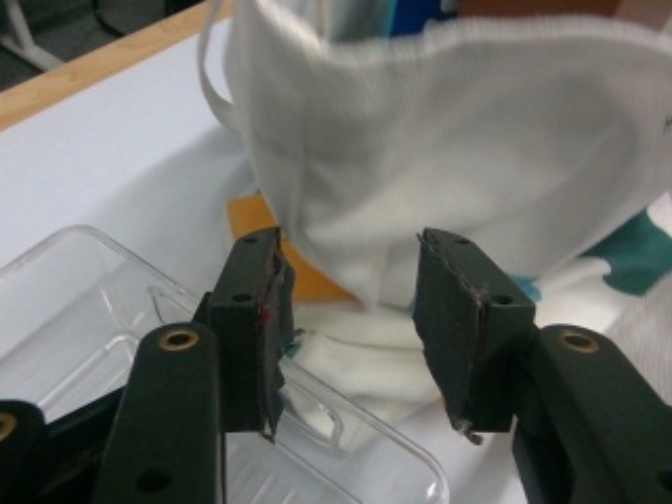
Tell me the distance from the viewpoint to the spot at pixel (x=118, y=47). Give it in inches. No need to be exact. The depth is 17 in.
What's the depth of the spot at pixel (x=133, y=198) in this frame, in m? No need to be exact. Around 0.28 m.
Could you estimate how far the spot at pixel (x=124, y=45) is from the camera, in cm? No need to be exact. Somewhere near 44 cm.
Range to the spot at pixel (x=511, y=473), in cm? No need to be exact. 20 cm or so.
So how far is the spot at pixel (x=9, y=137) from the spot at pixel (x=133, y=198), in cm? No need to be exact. About 11 cm apart.
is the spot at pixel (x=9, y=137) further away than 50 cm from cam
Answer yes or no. no
